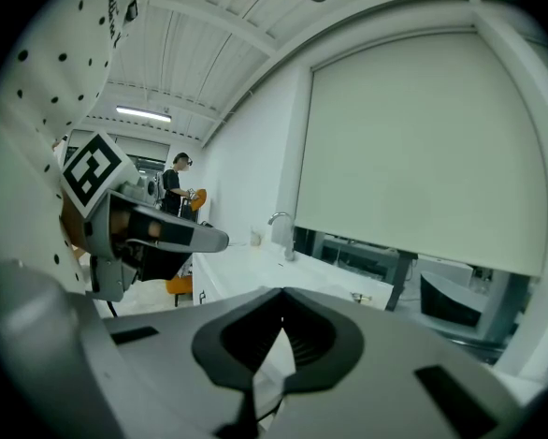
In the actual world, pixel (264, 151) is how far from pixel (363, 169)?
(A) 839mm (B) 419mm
A
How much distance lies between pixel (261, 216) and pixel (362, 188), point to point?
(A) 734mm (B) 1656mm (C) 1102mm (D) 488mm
A
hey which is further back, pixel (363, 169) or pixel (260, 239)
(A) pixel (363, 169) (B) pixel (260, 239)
B
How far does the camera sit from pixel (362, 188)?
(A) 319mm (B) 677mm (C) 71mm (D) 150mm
B
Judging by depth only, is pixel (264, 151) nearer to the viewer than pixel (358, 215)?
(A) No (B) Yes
A
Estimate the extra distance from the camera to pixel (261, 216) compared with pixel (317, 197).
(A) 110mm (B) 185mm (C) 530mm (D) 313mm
B
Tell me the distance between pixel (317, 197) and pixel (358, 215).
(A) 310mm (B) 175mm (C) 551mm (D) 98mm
A
